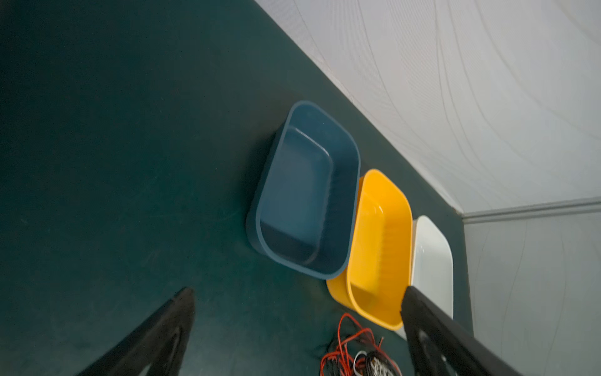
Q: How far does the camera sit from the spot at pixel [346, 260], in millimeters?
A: 310 mm.
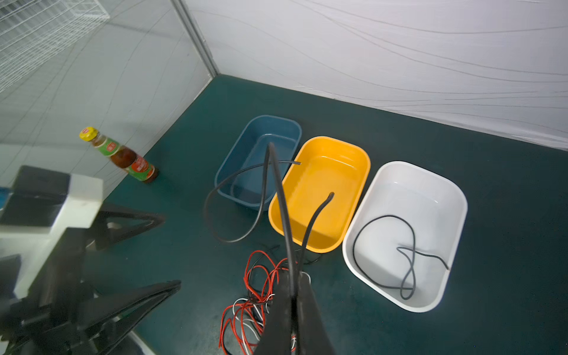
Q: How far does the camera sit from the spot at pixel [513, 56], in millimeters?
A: 388 mm.
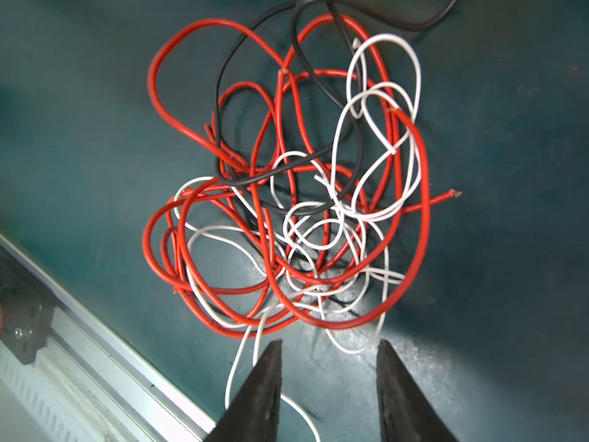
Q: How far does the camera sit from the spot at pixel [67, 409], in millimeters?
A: 251 mm.
